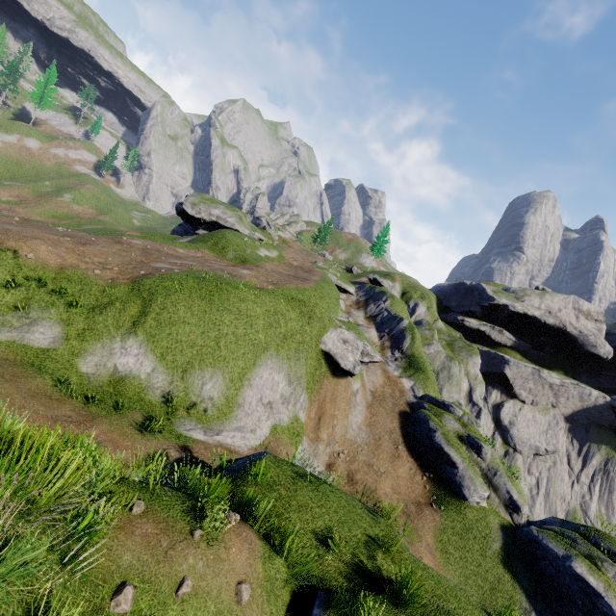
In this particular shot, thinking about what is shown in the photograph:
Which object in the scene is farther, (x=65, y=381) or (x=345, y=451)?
(x=345, y=451)

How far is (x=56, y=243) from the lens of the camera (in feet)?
56.2

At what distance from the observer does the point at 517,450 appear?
4381cm

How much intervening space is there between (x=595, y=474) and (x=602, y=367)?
18.1m

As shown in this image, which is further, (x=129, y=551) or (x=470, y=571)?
(x=470, y=571)

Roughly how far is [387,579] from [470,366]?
135 ft

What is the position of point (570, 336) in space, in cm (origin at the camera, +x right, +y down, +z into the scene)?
(4061, 440, 4769)

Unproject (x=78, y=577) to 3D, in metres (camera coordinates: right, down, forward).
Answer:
(-3.27, 3.84, 4.38)

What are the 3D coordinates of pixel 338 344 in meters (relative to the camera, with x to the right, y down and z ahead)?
(1.98, 2.35, 20.09)

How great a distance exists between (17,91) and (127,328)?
10451 cm

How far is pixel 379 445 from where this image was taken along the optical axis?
2038 cm

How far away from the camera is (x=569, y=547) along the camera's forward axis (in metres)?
15.3

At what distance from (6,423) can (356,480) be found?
16.6 meters

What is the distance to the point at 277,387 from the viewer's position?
58.6 feet

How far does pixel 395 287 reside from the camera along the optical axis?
177 ft

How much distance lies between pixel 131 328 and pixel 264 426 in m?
8.35

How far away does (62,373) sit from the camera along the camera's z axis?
1237 cm

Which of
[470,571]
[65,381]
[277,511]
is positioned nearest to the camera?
[277,511]

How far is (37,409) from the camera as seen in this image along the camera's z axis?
10055mm

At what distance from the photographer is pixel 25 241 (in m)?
15.3

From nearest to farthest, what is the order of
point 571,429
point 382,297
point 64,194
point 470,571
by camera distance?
point 470,571 < point 382,297 < point 571,429 < point 64,194

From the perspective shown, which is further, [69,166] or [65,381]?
[69,166]

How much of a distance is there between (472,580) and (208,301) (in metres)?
19.6
